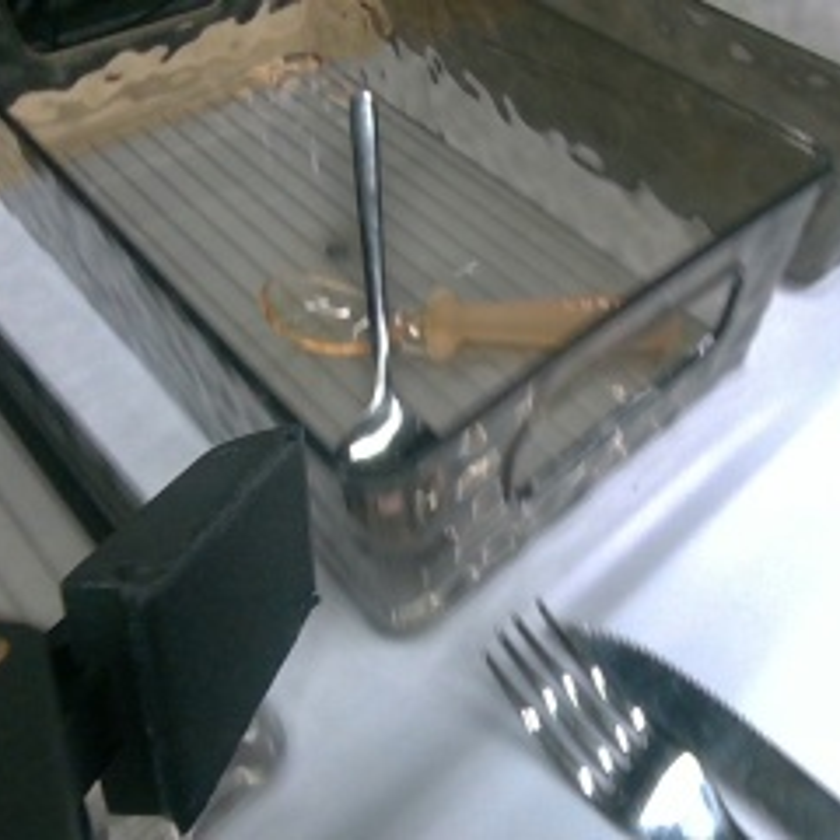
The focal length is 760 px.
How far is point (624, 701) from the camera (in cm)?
18.1
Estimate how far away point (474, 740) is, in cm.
17.5
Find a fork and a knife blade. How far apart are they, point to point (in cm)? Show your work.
Fork: pixel (638, 778), depth: about 17.2 cm
Knife blade: pixel (757, 775), depth: about 17.2 cm
Offset across the image: about 2.7 cm
Depth offset = 17.2 - 17.2 = 0.0 cm
Total distance = sqrt(offset across the image^2 + depth offset^2) = sqrt(2.7^2 + 0.0^2) = 2.7 cm
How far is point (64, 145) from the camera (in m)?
0.293
